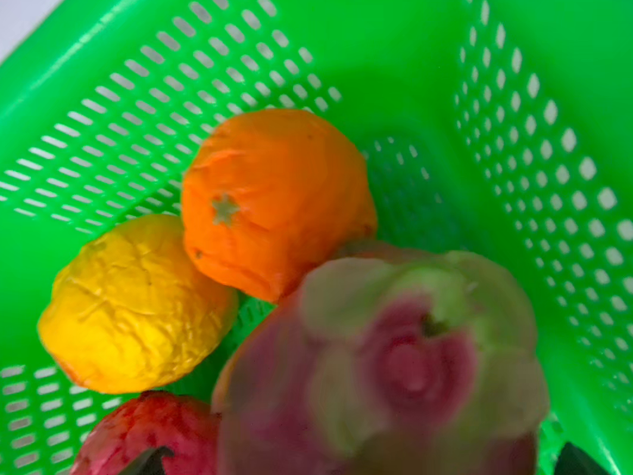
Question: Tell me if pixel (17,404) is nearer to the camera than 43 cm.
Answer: yep

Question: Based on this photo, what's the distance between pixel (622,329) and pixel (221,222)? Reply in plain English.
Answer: Around 11.9 cm.

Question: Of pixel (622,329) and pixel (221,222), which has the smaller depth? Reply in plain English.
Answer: The closer one is pixel (622,329).

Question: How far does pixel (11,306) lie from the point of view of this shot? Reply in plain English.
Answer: I'd say 19.6 cm.

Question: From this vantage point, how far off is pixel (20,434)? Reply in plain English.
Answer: Pixel (20,434) sits about 18.7 cm away.

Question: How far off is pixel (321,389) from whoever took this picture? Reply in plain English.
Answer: Depth: 8.0 cm.

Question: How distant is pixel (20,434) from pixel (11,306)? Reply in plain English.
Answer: About 5.2 cm, straight-line.

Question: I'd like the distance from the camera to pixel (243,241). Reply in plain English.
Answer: Roughly 13.1 cm.

